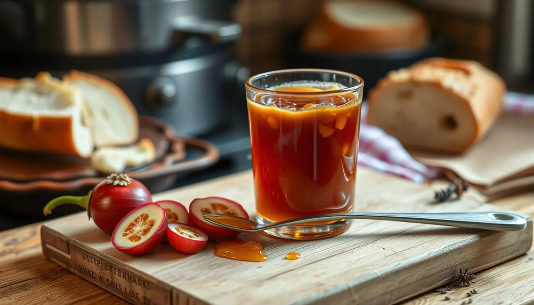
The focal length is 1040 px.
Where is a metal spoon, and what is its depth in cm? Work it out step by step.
Location: (393, 217)
Edge pixels: (207, 219), (524, 219)
Size in pixels = 524 - 207 = 317 px
Real size ≈ 17.5 cm
Depth = focal length * real size / size in pixels = 1040 * 17.5 / 317 = 57.4 cm
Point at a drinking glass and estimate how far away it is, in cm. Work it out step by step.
Location: (304, 147)
Edge pixels: (303, 238), (304, 69)
Size in pixels = sqrt((304 - 303)^2 + (238 - 69)^2) = 169 px
Real size ≈ 9.3 cm
Depth = focal length * real size / size in pixels = 1040 * 9.3 / 169 = 57.2 cm
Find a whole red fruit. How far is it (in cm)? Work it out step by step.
Location: (108, 200)
Edge pixels: (43, 212), (149, 193)
Size in pixels = sqrt((149 - 43)^2 + (212 - 193)^2) = 108 px
Real size ≈ 5.9 cm
Depth = focal length * real size / size in pixels = 1040 * 5.9 / 108 = 56.8 cm
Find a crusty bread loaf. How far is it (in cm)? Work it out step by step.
Location: (438, 104)
Edge pixels: (368, 110), (502, 98)
Size in pixels = sqrt((502 - 368)^2 + (110 - 98)^2) = 135 px
Real size ≈ 11.1 cm
Depth = focal length * real size / size in pixels = 1040 * 11.1 / 135 = 85.5 cm
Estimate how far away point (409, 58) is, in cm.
96.7
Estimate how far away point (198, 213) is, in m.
0.577
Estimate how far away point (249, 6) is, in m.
1.108
